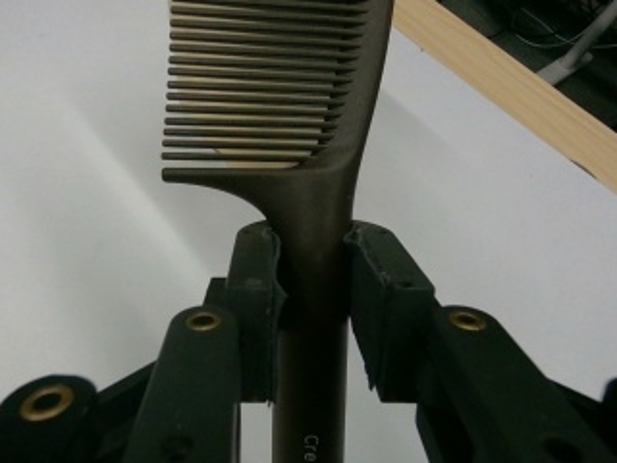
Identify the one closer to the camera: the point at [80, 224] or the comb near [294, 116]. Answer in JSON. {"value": "comb near [294, 116]"}
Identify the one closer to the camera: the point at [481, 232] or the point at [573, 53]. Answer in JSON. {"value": "point at [481, 232]"}
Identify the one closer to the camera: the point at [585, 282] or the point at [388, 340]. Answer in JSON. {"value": "point at [388, 340]"}
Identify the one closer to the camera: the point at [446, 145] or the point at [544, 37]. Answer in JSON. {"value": "point at [446, 145]"}
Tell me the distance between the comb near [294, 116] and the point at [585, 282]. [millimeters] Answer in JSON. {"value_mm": 233}
